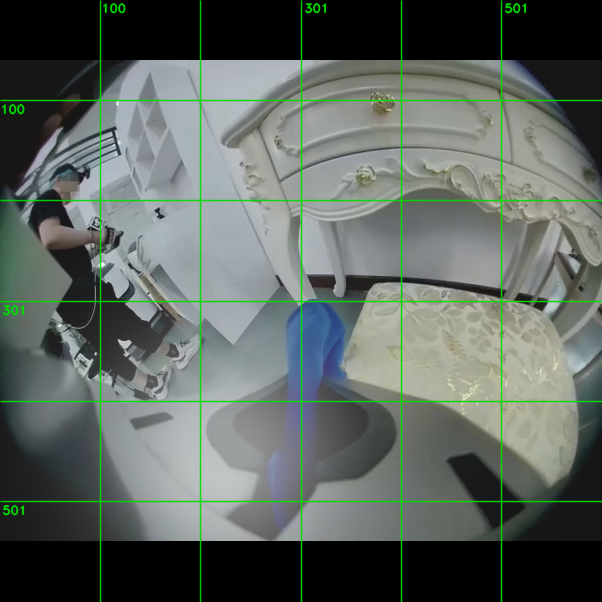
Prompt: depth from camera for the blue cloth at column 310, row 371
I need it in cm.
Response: 9.2

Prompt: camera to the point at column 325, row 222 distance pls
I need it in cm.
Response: 52.8

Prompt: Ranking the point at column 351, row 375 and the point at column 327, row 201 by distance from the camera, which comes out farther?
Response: point at column 327, row 201

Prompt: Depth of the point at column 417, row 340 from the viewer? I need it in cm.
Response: 11.5

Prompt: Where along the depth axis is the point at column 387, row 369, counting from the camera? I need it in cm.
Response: 10.9

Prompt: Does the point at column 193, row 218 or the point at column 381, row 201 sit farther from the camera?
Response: point at column 193, row 218

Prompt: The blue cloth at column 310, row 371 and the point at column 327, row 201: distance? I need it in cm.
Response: 23.4

